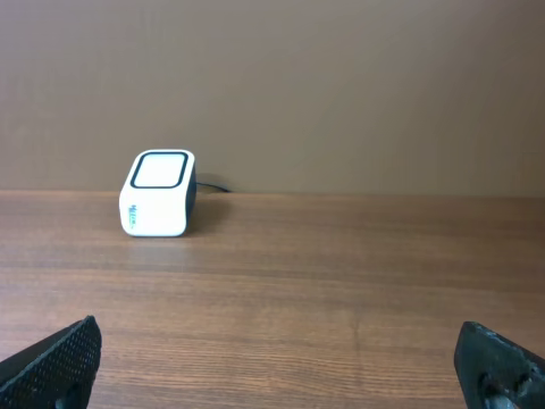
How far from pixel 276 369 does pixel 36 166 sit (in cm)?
57.2

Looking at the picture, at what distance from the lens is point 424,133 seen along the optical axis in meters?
0.581

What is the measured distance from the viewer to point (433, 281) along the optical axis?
0.412 m

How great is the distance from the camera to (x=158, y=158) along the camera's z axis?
544 mm

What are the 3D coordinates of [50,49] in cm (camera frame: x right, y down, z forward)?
(-33.6, -23.5, 55.8)

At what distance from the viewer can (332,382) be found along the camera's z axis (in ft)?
0.967

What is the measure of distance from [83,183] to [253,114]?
1.085 ft

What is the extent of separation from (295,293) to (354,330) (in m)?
0.076

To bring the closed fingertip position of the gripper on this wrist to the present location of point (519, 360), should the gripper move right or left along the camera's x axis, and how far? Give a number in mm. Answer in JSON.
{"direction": "right", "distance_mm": 47}

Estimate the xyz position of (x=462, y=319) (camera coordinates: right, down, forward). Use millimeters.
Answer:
(187, 113, 357)

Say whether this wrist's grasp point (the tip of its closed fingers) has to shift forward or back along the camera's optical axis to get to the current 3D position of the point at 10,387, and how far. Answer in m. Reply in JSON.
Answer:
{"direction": "back", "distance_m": 0.030}

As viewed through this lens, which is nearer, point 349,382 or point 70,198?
point 349,382

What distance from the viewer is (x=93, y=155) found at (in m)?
0.630

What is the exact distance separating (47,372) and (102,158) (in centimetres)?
61.9

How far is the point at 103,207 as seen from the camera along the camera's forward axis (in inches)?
23.27

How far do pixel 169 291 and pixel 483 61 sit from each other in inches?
20.99

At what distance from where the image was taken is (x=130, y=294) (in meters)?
0.397

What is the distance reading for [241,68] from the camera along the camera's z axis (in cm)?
55.4

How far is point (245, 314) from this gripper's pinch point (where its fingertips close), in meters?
0.284

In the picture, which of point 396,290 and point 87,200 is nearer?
point 396,290

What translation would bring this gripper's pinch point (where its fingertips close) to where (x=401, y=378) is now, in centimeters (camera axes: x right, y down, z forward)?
(10.4, 10.7, 20.2)

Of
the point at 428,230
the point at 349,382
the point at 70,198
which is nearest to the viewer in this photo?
the point at 349,382

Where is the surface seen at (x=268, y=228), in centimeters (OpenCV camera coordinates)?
(-0.5, 3.5, 52.4)

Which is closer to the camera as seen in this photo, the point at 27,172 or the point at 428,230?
the point at 428,230

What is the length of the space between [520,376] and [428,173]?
23.09 inches

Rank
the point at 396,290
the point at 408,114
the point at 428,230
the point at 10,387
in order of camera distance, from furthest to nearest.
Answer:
the point at 408,114, the point at 428,230, the point at 396,290, the point at 10,387

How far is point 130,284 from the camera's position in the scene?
41.4 cm
